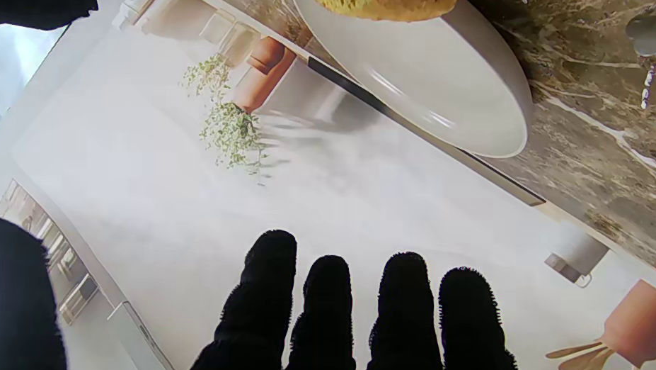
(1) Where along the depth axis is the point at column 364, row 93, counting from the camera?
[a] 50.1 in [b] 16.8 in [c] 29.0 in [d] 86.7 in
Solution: c
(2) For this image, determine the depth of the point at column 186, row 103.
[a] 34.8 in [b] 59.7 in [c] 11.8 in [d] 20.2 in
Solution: a
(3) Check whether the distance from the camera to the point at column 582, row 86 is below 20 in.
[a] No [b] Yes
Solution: b
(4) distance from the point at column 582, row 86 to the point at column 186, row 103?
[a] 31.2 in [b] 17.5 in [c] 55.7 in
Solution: a
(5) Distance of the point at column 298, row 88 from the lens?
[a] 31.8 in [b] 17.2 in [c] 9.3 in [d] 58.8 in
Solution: a
